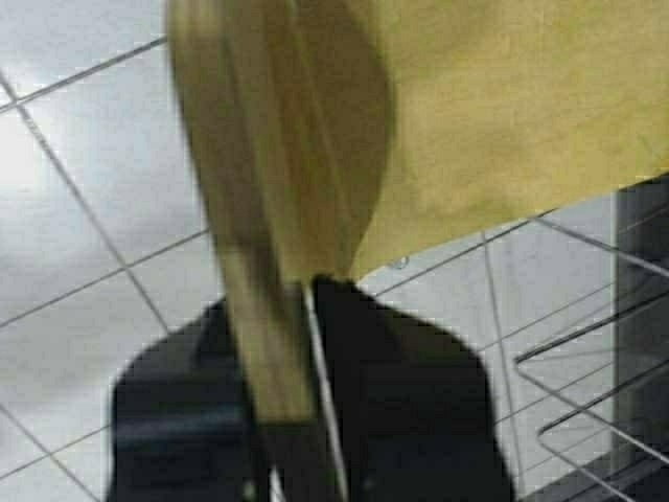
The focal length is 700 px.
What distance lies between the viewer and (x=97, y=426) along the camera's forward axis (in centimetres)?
109.8

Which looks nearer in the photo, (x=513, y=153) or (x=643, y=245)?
(x=513, y=153)

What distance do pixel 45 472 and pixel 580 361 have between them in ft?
3.309

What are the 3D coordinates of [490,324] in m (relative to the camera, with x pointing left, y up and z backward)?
(-0.276, -0.094, -1.235)

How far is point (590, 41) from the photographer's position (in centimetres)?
70.5

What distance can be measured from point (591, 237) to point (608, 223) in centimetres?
8.5

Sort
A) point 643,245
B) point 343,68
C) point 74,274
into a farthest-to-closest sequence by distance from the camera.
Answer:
1. point 643,245
2. point 74,274
3. point 343,68

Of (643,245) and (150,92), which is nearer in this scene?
(150,92)

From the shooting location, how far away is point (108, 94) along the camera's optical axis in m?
0.823

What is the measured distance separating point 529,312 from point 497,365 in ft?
0.392

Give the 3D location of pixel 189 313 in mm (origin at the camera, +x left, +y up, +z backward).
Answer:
(221, -62, -1041)

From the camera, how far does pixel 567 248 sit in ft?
3.951

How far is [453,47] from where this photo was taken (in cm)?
66.9

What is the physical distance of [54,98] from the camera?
805 millimetres

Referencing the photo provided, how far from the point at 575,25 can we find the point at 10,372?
850 millimetres

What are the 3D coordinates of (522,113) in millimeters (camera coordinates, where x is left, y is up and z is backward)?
(-197, 168, -733)

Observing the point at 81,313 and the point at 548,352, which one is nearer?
the point at 81,313

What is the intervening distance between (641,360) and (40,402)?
1.179m

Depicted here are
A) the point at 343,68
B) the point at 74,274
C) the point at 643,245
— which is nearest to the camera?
the point at 343,68

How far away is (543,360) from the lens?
1342mm

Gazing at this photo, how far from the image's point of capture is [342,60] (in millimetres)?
631

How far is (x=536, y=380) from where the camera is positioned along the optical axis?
4.358 ft

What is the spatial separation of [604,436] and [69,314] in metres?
1.142
